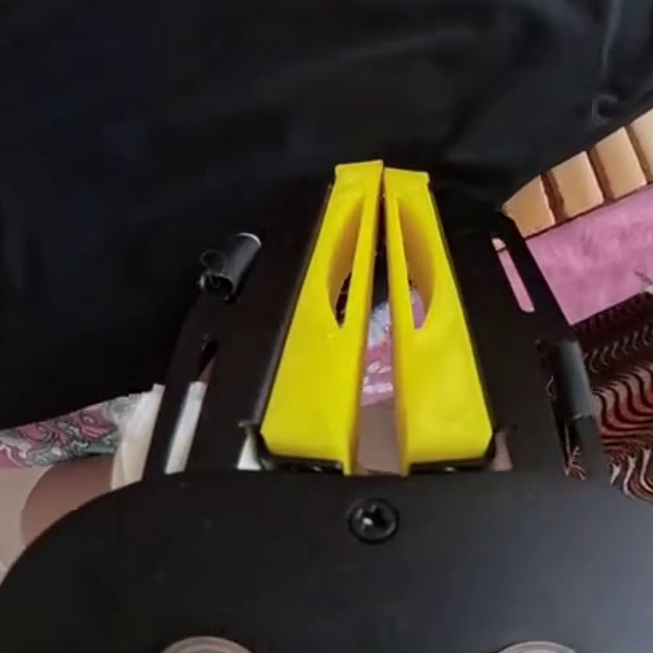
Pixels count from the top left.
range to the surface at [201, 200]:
18.3 cm
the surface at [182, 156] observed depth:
17.7 cm
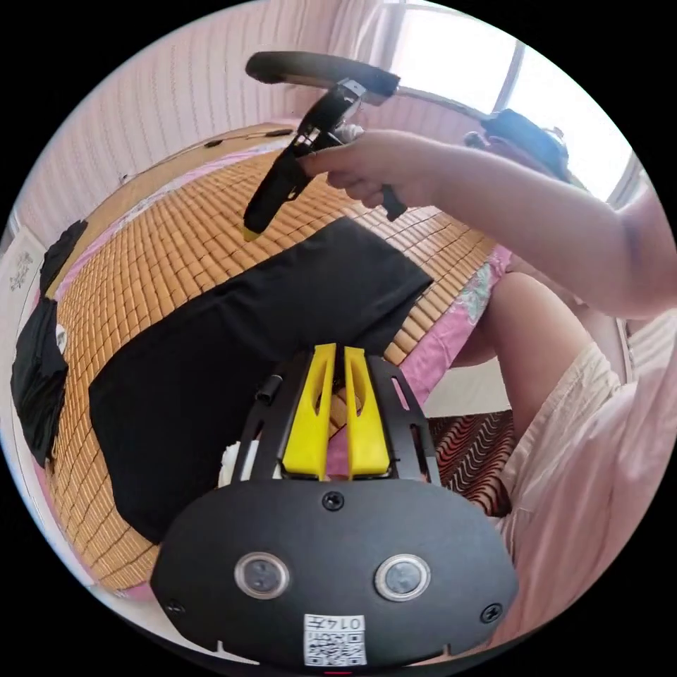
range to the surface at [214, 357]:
20.9 cm
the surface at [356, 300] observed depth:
26.1 cm
